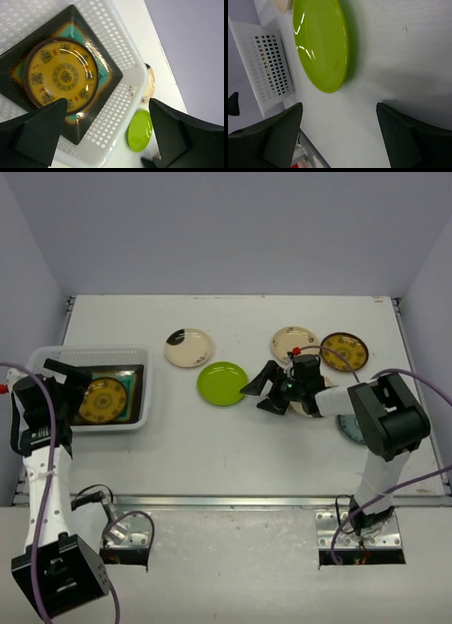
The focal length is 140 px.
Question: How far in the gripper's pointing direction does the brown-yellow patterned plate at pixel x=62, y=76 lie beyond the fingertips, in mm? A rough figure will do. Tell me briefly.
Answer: 98mm or so.

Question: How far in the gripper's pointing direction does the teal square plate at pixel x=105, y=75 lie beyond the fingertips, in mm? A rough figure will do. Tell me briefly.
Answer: 150mm or so.

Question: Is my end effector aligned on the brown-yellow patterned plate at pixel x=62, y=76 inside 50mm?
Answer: nope

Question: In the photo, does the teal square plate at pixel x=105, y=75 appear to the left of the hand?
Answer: yep

